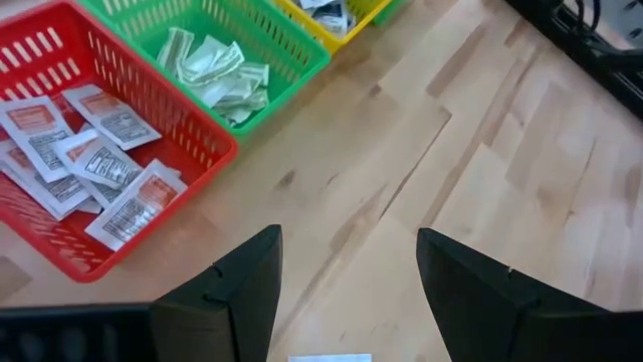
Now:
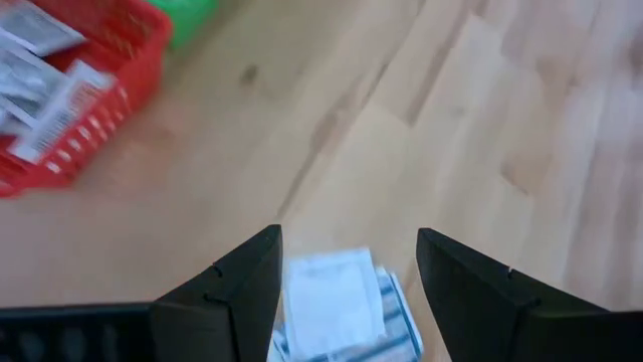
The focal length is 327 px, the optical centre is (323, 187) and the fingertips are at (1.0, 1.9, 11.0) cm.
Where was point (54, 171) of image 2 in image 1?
[114, 250]
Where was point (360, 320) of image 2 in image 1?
out of view
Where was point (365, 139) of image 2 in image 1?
[379, 248]
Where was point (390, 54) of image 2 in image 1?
[407, 173]
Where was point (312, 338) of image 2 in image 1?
out of view
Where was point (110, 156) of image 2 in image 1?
[159, 240]
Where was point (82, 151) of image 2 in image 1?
[140, 235]
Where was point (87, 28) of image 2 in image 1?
[163, 129]
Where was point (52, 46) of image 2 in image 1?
[134, 141]
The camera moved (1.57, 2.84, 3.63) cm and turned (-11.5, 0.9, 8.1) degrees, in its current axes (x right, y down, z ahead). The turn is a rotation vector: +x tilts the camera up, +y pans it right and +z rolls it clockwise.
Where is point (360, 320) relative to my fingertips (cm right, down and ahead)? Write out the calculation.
Match in image 1: out of view, so can't triangulate
Depth by eye ≈ 23.4 cm
Right of the camera = (x - centre x) · depth / focal length = (360 - 323) · 23.4 / 327 = 2.6 cm
Down from the camera = (y - centre y) · depth / focal length = (320 - 187) · 23.4 / 327 = 9.5 cm
From the fingertips = (right, down, depth) - fingertips = (2.6, 9.5, 23.4) - (1.0, 1.9, 11.0) = (1.6, 7.6, 12.4) cm
Between the fingers? no
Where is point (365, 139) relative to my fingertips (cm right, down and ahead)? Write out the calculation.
Match in image 1: (379, 248)
Lens distortion: small
Without the rotation = (379, 248) rotated by (11.5, -0.9, -8.1) degrees = (376, 174)
Parallax in y = 174 - 139 = 35 px
Pixels from centre = 174 - 187 = -13 px
Depth = (focal length · move down - pixels from centre · move ahead) / parallax = (327 · 2.84 - (-13) · 3.63) / 35 = (928.68 - (-47.19)) / 35 = 975.87 / 35 = 27.9 cm
Right of the camera = (x - centre x) · depth / focal length = (365 - 323) · 27.9 / 327 = 3.6 cm
Down from the camera = (y - centre y) · depth / focal length = (139 - 187) · 27.9 / 327 = -4.1 cm
From the fingertips = (right, down, depth) - fingertips = (3.6, -4.1, 27.9) - (1.0, 1.9, 11.0) = (2.6, -6.0, 16.9) cm
Between the fingers? no
